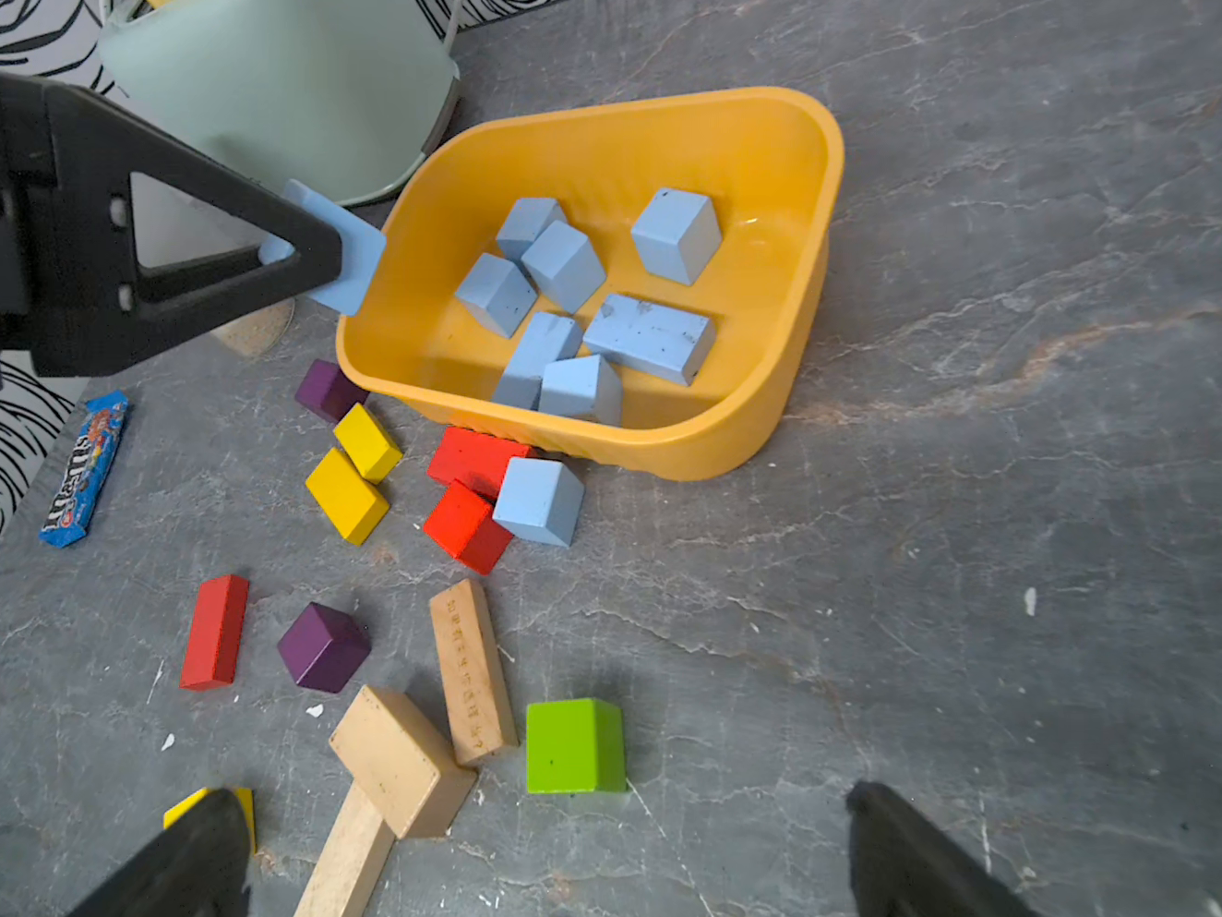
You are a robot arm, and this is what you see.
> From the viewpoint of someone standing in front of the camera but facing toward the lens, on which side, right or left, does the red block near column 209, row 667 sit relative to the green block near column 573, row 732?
right
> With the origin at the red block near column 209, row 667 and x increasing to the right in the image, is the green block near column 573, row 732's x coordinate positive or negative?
positive
